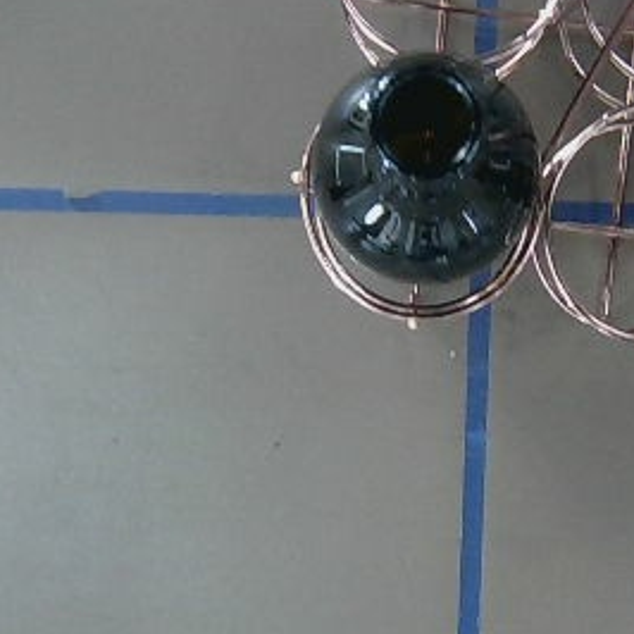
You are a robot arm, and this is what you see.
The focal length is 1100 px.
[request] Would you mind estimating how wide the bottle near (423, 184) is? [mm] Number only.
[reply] 70
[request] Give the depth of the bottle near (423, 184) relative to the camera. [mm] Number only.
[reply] 251
